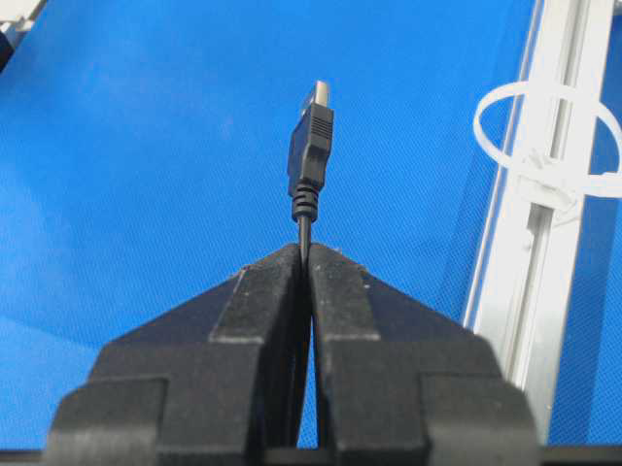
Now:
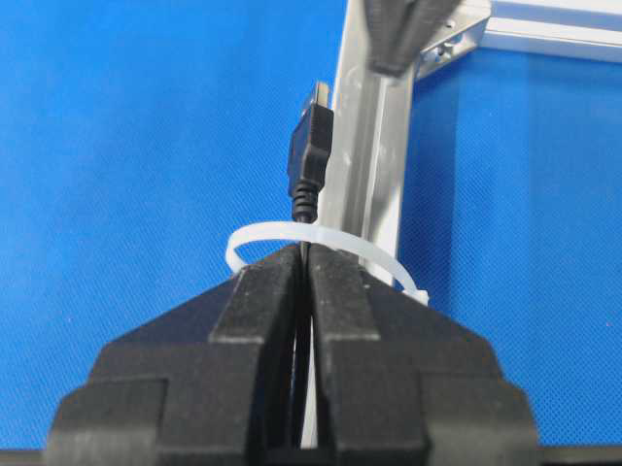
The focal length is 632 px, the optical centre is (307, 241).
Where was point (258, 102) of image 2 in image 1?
[455, 21]
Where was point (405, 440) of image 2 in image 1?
on the gripper
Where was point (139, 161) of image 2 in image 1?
[350, 57]
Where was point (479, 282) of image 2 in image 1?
out of view
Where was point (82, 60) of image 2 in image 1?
out of view
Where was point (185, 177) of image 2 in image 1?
[390, 75]
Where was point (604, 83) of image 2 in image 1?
out of view
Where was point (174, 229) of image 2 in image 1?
[380, 116]
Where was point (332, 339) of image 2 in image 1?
on the gripper
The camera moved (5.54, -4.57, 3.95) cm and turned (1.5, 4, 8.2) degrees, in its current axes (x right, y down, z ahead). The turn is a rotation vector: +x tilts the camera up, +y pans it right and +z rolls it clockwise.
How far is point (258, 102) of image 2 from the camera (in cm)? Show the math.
Match in image 1: (455, 21)
Lens distortion: small
Corrected for the turn = (455, 21) rotated by (-1.5, -4, -8.2) degrees = (377, 27)
Parallax in x = 377 - 258 = 119 px
Pixels from centre = 377 - 307 = 70 px
Depth = (focal length * move right - pixels from centre * move ahead) / parallax = (632 * 5.54 - 70 * 3.95) / 119 = (3501.28 - 276.5) / 119 = 3224.78 / 119 = 27.1 cm
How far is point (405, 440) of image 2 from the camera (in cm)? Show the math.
Match in image 1: it moves with the camera, so can't triangulate
Depth ~ 6.9 cm
